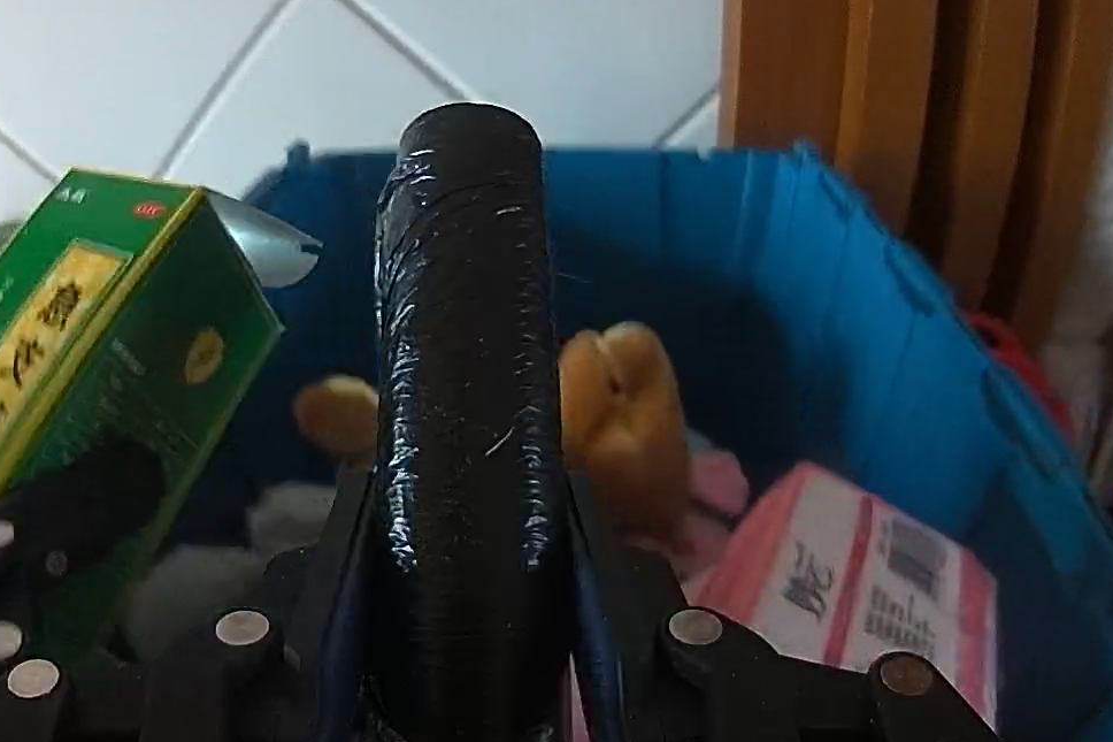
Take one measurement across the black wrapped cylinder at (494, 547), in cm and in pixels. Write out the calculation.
Actual size ≈ 3.1 cm
Edge pixels: (363, 546), (571, 549)
Size in the image = √((571 - 363)² + (549 - 546)²) = 208 px
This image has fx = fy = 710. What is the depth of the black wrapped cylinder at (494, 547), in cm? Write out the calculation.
Depth = focal length × actual size / size in the image = 710 × 3.1 / 208 = 10.6 cm
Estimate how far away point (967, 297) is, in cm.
67.0
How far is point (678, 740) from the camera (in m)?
0.063
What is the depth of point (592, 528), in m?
0.101
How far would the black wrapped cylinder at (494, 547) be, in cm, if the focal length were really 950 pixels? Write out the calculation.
Depth = focal length × actual size / size in the image = 950 × 3.1 / 208 = 14.2 cm
